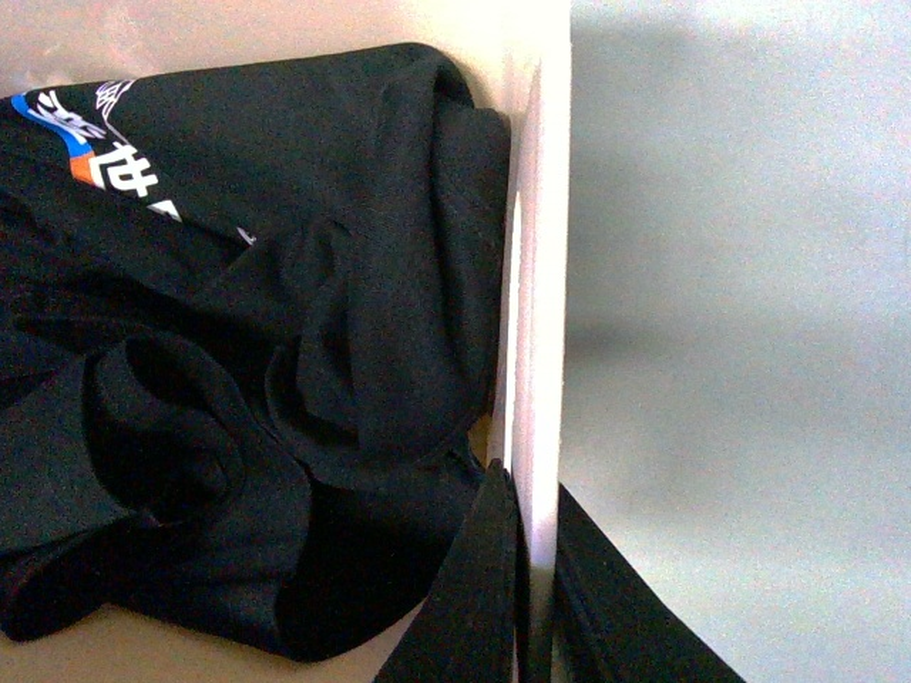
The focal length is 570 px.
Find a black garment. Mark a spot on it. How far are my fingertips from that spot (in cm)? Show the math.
Where the fingertips would meet: pixel (500, 476), depth: about 10.0 cm
Black garment: pixel (248, 369), depth: about 25.6 cm
Forward = object depth - fingertip depth = 25.6 - 10.0 = 15.6 cm
Right of the fingertips: about -10.2 cm
Down from the fingertips: about -1.3 cm
Total distance = sqrt(forward^2 + right^2 + down^2) = sqrt(15.6^2 + (-10.2)^2 + (-1.3)^2) = 18.7 cm
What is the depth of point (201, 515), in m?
0.255
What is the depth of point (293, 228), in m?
0.255
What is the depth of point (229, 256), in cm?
27.0
